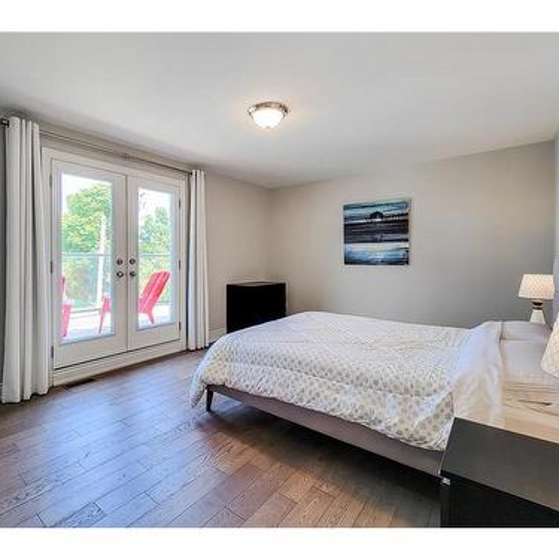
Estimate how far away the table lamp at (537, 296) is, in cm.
261.7
